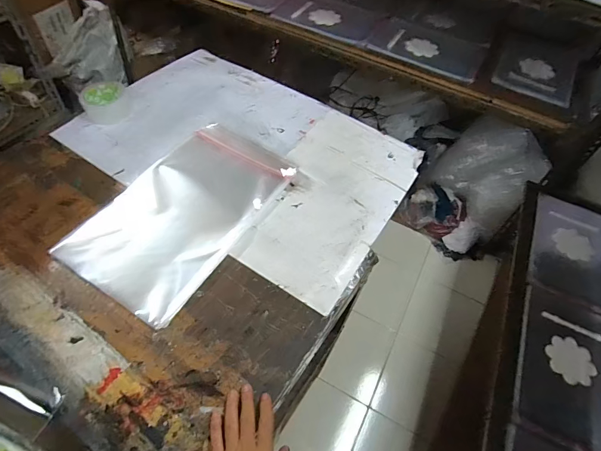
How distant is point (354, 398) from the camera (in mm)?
1288

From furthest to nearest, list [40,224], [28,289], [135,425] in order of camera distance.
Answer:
[40,224], [28,289], [135,425]

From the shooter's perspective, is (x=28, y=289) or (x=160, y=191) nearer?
(x=28, y=289)

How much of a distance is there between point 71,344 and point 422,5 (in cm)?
169.1

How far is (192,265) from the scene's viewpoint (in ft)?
2.082

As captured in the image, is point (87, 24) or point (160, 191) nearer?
point (160, 191)

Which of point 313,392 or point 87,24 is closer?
point 313,392

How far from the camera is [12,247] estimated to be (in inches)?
25.23

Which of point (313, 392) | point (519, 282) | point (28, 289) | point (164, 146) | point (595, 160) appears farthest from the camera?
point (595, 160)

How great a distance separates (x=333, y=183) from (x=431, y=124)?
1.382 m

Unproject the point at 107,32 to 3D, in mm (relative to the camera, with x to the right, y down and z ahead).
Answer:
(-953, -950, 1797)

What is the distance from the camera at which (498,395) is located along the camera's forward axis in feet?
2.860

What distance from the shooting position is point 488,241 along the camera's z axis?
1.636 meters

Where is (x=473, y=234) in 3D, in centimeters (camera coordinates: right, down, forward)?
(77.7, 3.9, 163.8)

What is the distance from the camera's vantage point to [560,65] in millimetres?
1311

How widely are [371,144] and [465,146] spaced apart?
1.180 m

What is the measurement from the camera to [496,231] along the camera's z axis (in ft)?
5.106

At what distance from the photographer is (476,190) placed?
62.77 inches

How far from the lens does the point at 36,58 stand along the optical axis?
1381 mm

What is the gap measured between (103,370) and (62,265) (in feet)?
0.673

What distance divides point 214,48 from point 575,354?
2282mm

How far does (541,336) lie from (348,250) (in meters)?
0.676

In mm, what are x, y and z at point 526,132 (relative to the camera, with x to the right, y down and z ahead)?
(967, -396, 1558)
